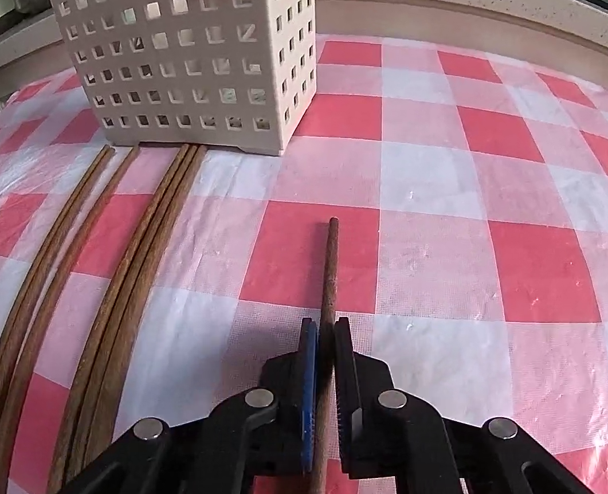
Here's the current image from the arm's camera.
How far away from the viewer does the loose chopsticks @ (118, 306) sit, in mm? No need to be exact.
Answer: roughly 143 mm
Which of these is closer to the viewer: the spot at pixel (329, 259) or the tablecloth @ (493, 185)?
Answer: the spot at pixel (329, 259)
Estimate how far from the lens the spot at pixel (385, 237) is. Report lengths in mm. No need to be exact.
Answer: roughly 162 mm
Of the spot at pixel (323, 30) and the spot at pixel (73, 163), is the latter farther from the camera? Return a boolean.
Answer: false
